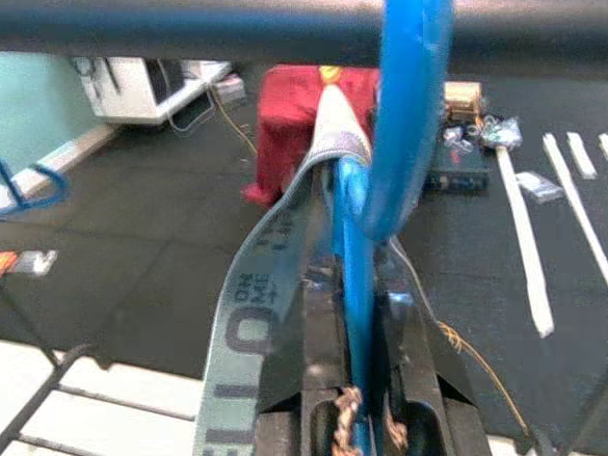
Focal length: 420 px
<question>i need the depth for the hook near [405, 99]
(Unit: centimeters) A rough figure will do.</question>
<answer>Approx. 6 cm</answer>
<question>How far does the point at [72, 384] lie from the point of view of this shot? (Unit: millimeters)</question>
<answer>Approx. 1008 mm</answer>
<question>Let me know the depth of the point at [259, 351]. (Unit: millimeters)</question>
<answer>Approx. 125 mm</answer>
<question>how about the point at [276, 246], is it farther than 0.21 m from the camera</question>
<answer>No</answer>
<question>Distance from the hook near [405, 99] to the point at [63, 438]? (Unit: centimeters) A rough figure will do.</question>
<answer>Approx. 113 cm</answer>
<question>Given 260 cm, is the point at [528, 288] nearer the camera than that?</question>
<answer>Yes</answer>
